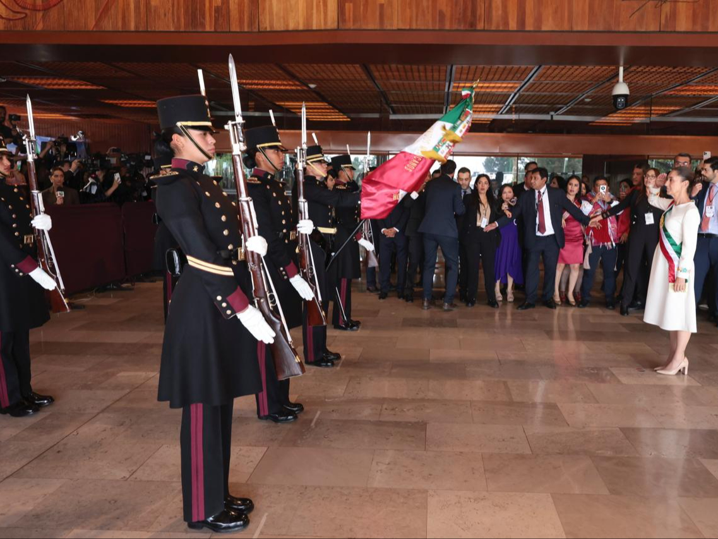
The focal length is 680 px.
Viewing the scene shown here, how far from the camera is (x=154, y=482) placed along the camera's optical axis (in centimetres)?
331

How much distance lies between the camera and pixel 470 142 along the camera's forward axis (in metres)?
12.1

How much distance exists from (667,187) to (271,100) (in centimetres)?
740

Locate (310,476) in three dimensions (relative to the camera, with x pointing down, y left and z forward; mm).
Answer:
(1030, 243, 3392)

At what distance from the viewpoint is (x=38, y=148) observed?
1312 centimetres

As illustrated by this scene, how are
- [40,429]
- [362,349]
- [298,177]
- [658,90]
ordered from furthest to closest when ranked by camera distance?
[658,90], [362,349], [298,177], [40,429]

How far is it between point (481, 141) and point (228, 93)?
445cm

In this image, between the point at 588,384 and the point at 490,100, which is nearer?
the point at 588,384

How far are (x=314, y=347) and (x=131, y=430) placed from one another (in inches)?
67.6

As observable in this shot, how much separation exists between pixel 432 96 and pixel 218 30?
4.94 m

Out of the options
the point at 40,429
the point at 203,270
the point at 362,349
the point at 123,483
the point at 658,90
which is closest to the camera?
the point at 203,270

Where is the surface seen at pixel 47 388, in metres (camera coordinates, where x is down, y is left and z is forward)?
(0.86, 2.25, 4.86)

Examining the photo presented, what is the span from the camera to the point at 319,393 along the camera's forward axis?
473 centimetres

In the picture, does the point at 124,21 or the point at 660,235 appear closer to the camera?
the point at 660,235

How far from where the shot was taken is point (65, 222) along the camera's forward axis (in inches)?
325

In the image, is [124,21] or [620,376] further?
[124,21]

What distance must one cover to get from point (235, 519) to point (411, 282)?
5779 mm

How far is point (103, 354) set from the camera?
585 centimetres

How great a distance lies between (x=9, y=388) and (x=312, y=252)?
2.22 m

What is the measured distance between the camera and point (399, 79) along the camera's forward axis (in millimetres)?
9227

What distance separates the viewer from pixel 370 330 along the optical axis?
678cm

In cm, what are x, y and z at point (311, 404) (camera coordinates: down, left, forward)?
(89, 32, 450)

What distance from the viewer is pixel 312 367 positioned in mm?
5379
